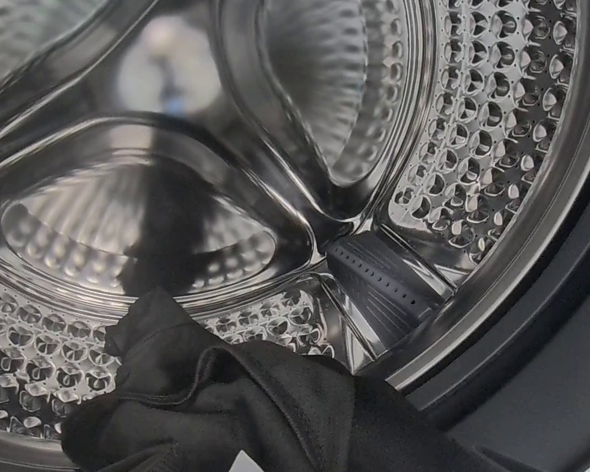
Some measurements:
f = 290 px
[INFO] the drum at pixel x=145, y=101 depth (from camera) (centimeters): 20.6
